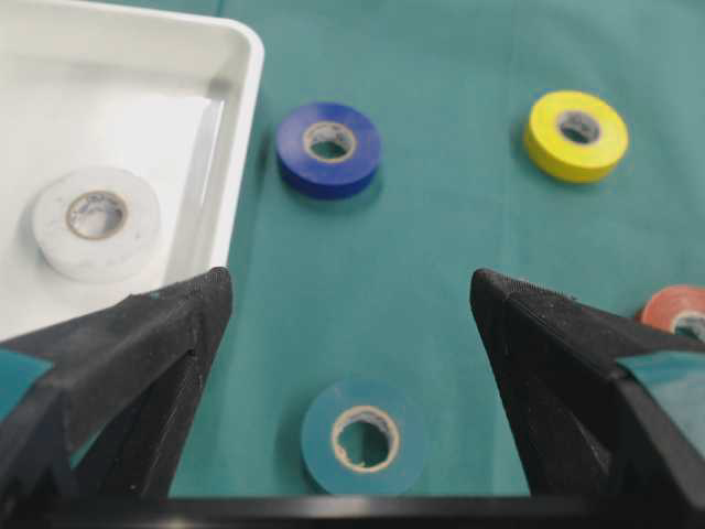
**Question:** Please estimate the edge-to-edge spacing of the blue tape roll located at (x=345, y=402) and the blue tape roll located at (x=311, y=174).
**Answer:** 13.5 centimetres

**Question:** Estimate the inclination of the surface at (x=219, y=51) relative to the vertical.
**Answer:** 16 deg

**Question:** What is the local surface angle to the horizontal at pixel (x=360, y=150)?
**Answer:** 5 deg

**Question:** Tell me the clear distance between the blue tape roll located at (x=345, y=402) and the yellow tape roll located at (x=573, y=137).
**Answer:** 21.5 centimetres

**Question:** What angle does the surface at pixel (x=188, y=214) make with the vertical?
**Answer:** 90 deg

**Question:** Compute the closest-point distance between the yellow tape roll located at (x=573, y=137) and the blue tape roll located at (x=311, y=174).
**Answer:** 11.1 centimetres

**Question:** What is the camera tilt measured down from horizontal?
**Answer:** 60 deg

